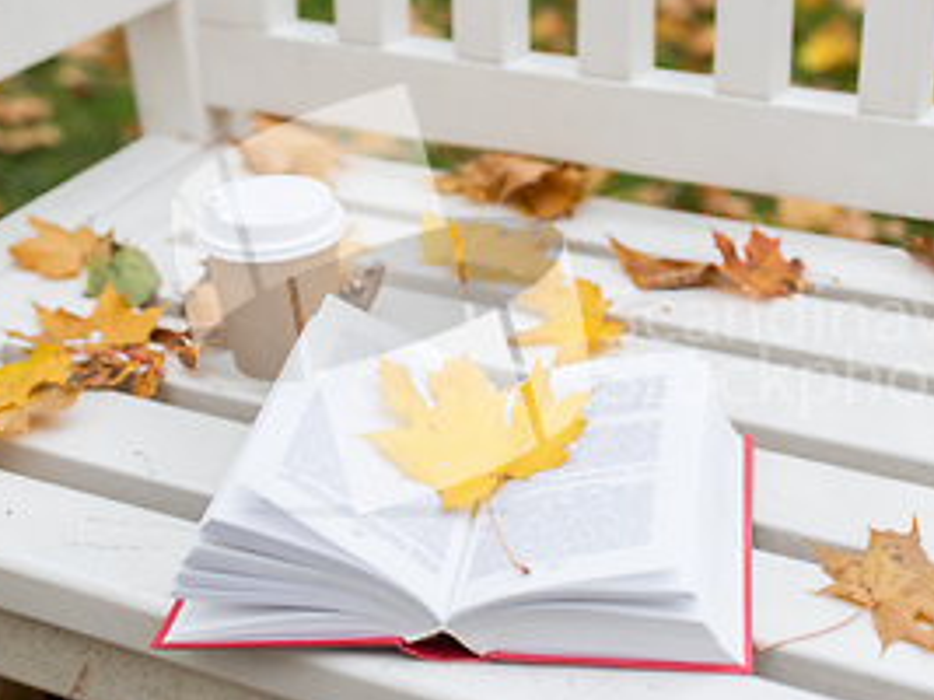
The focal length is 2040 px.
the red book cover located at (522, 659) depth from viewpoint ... 952 millimeters
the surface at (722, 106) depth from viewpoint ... 1342 millimeters
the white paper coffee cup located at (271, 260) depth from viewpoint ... 1106 millimeters
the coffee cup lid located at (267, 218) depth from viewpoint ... 1109 millimeters
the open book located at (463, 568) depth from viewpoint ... 967 millimeters
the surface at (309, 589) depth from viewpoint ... 951 millimeters
